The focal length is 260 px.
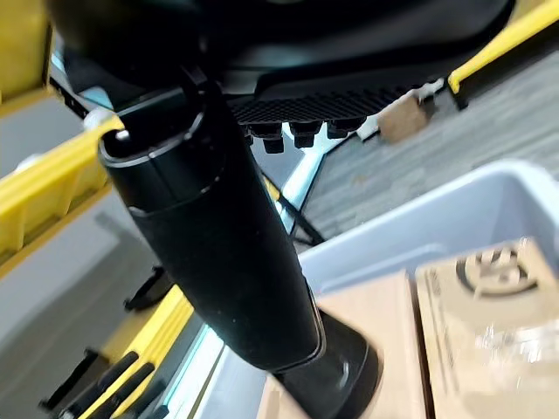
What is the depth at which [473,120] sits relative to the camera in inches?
50.03

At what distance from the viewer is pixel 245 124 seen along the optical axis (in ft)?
0.258

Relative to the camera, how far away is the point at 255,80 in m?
0.053

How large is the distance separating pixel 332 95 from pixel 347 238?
0.398m

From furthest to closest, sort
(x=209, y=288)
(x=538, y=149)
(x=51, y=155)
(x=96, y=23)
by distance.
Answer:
(x=538, y=149) > (x=51, y=155) > (x=209, y=288) > (x=96, y=23)

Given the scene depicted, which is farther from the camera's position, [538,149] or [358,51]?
[538,149]

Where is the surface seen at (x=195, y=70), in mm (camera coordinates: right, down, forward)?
(-15, -28, 49)

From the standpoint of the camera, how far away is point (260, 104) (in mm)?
61

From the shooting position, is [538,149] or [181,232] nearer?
[181,232]

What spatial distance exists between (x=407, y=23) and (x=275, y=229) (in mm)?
48

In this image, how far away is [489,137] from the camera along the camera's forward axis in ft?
3.648

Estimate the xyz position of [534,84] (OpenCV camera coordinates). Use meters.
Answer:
(1.121, -0.583, 1.137)

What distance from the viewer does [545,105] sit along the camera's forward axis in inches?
39.89

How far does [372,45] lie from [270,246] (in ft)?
0.152

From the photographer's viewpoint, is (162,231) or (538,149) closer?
(162,231)

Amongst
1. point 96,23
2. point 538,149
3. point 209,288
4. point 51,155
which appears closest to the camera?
point 96,23

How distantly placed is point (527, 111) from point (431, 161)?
0.381 meters

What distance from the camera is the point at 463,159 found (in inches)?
44.38

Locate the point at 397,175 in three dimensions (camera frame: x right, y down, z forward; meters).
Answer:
(0.625, -0.219, 1.381)

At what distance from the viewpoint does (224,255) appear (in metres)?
0.061

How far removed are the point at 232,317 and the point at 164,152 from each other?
0.150ft

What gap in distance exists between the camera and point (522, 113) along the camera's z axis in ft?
3.531
